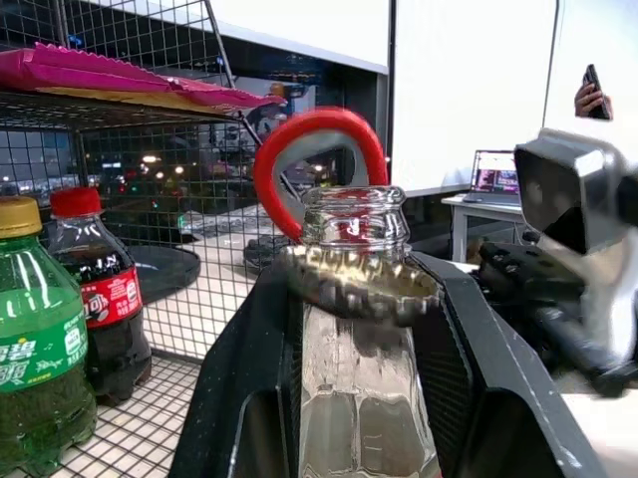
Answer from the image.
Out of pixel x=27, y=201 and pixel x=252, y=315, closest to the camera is pixel x=252, y=315.
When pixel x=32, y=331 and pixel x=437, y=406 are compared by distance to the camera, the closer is pixel x=437, y=406.
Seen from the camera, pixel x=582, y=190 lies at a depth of 13 cm.
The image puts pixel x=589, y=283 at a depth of 15 cm.
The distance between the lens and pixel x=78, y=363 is 23 cm.
